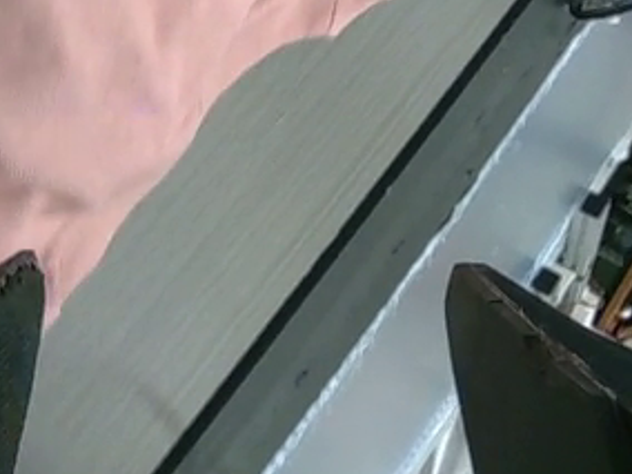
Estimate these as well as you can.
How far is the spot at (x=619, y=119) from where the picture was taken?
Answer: That's 0.973 meters.
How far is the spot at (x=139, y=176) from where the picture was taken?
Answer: That's 0.224 meters.
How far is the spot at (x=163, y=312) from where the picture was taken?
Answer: That's 0.340 meters.
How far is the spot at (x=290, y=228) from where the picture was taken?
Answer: That's 0.399 meters.
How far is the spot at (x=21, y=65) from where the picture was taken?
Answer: That's 0.163 meters.
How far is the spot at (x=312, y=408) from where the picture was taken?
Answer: That's 0.544 meters.
